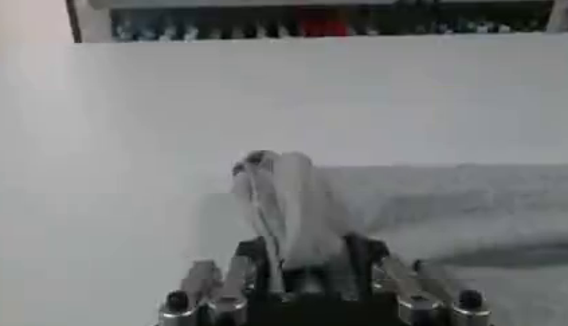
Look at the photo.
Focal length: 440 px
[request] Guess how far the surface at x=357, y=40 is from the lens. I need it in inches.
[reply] 22.4 inches
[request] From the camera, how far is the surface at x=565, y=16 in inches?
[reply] 47.8 inches
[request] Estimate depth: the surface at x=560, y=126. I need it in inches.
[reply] 14.7 inches
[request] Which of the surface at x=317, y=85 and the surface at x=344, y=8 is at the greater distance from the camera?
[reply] the surface at x=344, y=8
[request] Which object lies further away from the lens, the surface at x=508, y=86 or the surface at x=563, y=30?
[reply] the surface at x=563, y=30
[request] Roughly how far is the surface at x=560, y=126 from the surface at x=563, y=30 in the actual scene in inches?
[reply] 42.4 inches
